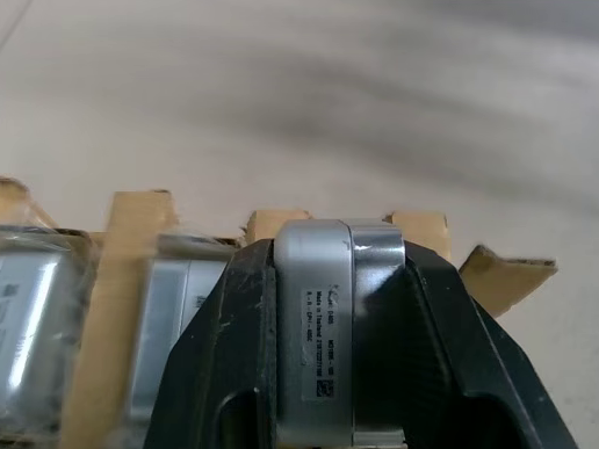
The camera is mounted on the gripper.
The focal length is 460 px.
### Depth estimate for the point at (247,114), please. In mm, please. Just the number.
201

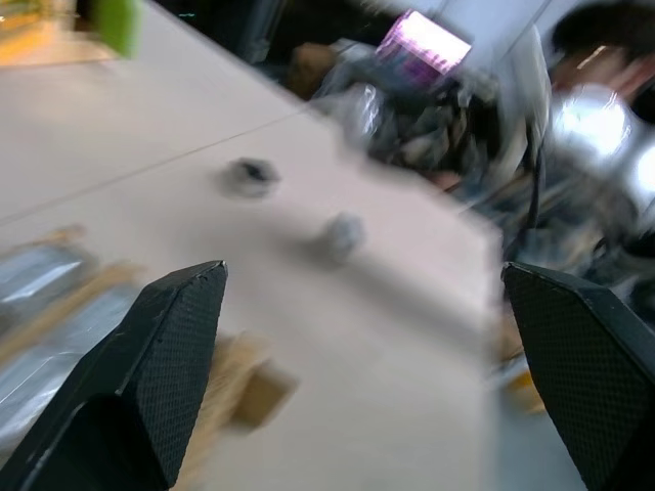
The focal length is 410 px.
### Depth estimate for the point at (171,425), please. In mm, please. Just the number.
68

